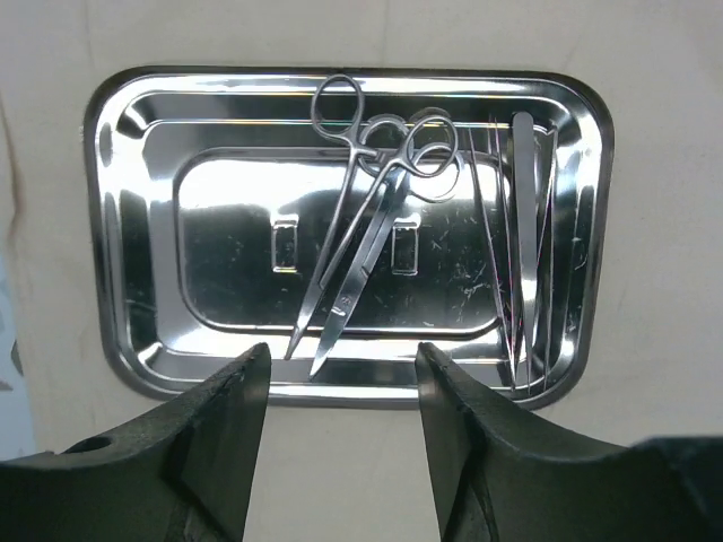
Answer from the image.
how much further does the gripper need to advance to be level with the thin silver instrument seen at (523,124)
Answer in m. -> 0.107 m
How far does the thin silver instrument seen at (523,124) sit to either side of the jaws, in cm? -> 8.1 cm to the right
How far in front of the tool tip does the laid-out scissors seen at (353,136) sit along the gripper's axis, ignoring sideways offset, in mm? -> 107 mm
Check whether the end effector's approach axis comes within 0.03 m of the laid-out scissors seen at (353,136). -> yes
